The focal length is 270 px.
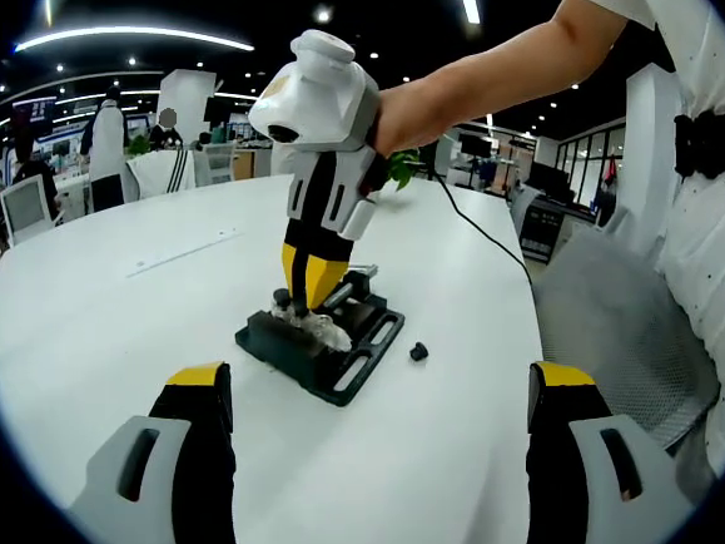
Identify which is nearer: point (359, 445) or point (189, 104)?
point (359, 445)

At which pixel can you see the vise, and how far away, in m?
[339,361], 0.231 m

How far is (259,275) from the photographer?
385 mm

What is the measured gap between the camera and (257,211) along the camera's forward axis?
0.683 meters

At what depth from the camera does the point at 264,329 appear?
0.714ft

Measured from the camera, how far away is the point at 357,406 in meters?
0.206

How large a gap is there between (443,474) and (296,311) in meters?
0.181

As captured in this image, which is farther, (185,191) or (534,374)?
(185,191)

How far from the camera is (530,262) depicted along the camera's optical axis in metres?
2.541

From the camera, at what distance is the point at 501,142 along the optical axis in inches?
205.22

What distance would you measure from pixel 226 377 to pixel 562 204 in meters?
3.331

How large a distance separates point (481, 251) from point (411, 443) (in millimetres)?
518

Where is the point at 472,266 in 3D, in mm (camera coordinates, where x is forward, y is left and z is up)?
(503, -223, 9)

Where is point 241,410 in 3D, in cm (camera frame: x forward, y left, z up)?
(18.2, 10.2, -11.7)

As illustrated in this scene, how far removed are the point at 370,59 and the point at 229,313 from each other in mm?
5539

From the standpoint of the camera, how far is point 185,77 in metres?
3.452

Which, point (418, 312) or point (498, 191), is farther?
point (498, 191)

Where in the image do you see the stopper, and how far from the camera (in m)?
(418, 354), 0.260 m

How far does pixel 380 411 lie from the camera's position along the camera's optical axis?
0.668ft
